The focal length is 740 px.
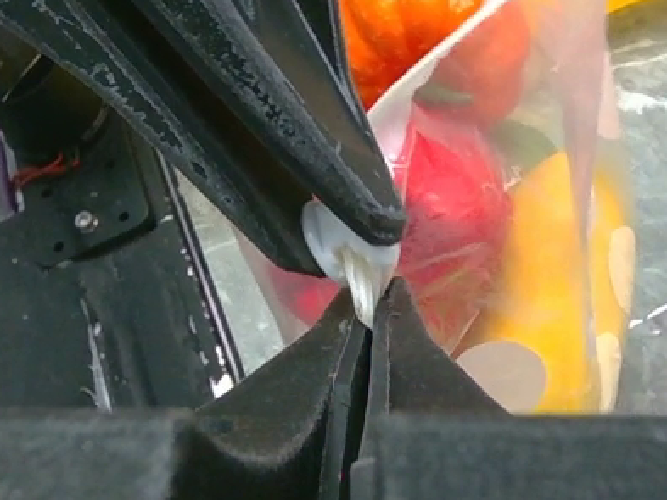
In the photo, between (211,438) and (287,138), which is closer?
(211,438)

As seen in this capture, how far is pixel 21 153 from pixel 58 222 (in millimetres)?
51

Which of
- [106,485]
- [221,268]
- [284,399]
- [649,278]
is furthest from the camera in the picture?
[221,268]

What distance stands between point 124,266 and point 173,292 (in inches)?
1.40

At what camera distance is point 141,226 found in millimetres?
435

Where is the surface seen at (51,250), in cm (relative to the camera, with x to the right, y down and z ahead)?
(-16.1, -0.1, 44.1)

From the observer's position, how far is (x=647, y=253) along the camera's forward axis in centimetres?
36.6

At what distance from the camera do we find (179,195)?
17.53 inches

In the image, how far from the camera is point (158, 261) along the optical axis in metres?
0.428

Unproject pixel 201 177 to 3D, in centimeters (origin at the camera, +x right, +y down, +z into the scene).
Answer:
(-1.9, -1.1, 10.9)

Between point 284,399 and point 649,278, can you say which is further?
point 649,278

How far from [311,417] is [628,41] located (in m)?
0.415

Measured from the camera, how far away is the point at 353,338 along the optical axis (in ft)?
0.359

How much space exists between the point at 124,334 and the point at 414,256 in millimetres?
289

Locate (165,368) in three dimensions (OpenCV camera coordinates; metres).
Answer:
(-0.086, 0.061, 0.399)

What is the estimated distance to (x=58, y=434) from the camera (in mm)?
35

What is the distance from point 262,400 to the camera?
8.6 cm

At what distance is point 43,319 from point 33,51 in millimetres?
145

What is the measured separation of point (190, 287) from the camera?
417 millimetres

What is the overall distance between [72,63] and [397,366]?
0.059m

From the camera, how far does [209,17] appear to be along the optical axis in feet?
0.314

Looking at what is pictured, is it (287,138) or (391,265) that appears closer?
(287,138)

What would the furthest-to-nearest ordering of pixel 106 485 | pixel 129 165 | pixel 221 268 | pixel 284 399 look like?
pixel 129 165, pixel 221 268, pixel 284 399, pixel 106 485
